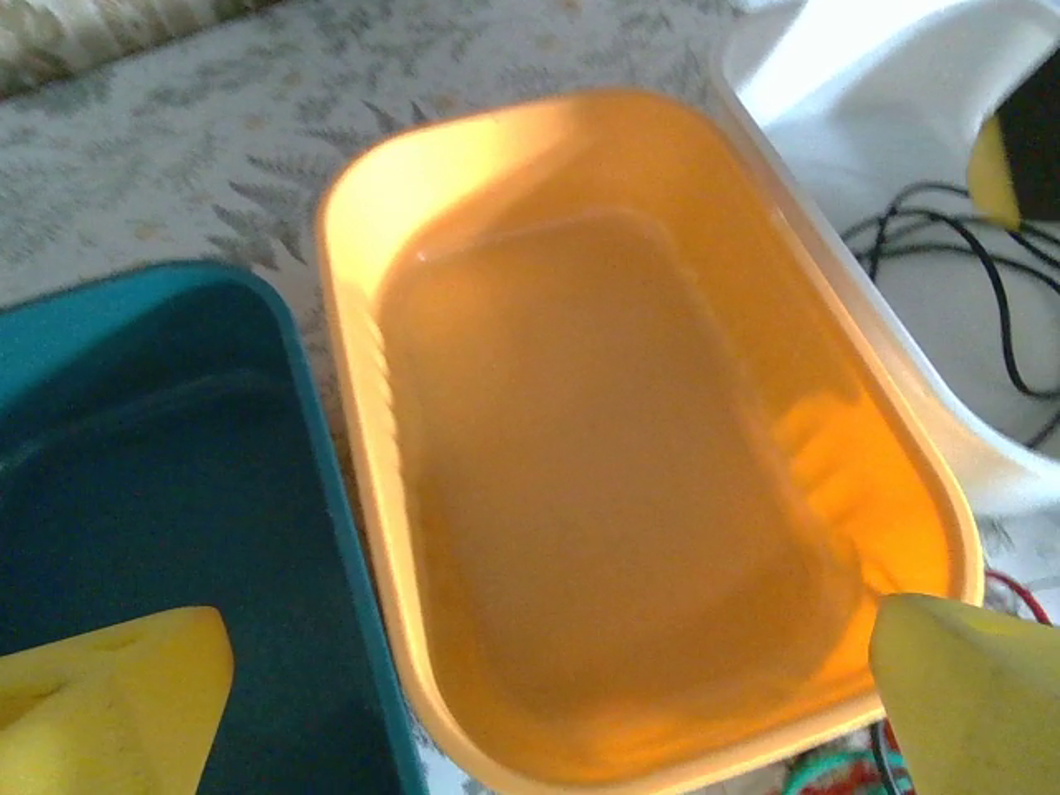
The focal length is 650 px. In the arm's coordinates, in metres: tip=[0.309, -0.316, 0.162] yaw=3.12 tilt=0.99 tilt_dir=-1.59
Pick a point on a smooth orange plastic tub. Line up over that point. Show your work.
Smooth orange plastic tub: at (650, 481)
Spot straight below the gripper: (551, 717)
Gap right in the image ≈ 0.040 m
Gap up in the image ≈ 0.083 m
Image right, in the arm's axes = (cos(yaw), sin(yaw)) = (cos(3.12), sin(3.12)) = (-1.000, 0.022)
Image up, in the arm's axes = (-sin(yaw), cos(yaw)) = (-0.022, -1.000)
Move = gap right × image right + gap up × image up = 0.040 × (-1.000, 0.022) + 0.083 × (-0.022, -1.000) = (-0.042, -0.082) m
Goal = tip + move = (0.309, -0.316) + (-0.042, -0.082) = (0.267, -0.398) m
Distance to move = √((-0.042)² + (-0.082)²) = 0.092 m
Lined up already (within 0.02 m)? 0.092 ≥ 0.02, so no
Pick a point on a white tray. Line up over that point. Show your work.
White tray: at (855, 100)
Spot straight below the gripper: (551, 717)
Gap right in the image ≈ 0.169 m
Gap up in the image ≈ 0.294 m
Image right, in the arm's axes = (cos(yaw), sin(yaw)) = (cos(3.12), sin(3.12)) = (-1.000, 0.022)
Image up, in the arm's axes = (-sin(yaw), cos(yaw)) = (-0.022, -1.000)
Move = gap right × image right + gap up × image up = 0.169 × (-1.000, 0.022) + 0.294 × (-0.022, -1.000) = (-0.175, -0.290) m
Goal = tip + move = (0.309, -0.316) + (-0.175, -0.290) = (0.134, -0.606) m
Distance to move = √((-0.175)² + (-0.290)²) = 0.339 m
Lined up already (within 0.02 m)? 0.339 ≥ 0.02, so no
